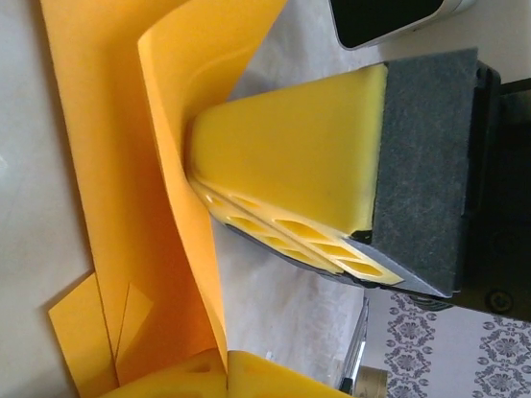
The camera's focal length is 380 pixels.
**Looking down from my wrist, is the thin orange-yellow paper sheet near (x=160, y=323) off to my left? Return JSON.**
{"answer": true}

